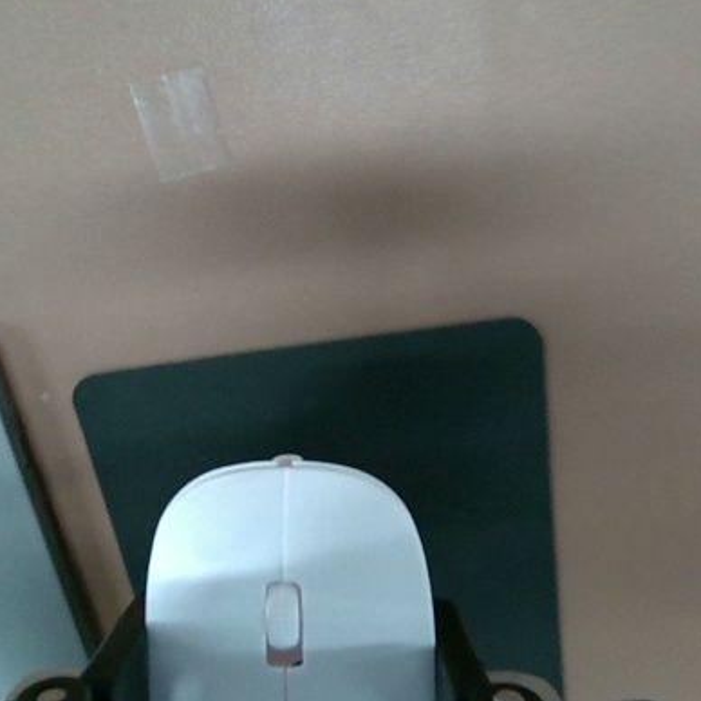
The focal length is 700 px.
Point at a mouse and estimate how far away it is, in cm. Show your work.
Position in the image: (289, 593)
Endpoints: (147, 623), (432, 623)
Apparent span = 432 − 147 = 285 px
Physical span ≈ 5.8 cm
Distance = focal length × physical span / apparent span = 700 × 5.8 / 285 = 14.2 cm
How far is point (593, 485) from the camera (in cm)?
24.9
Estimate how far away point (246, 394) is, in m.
0.242
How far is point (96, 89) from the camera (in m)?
0.210
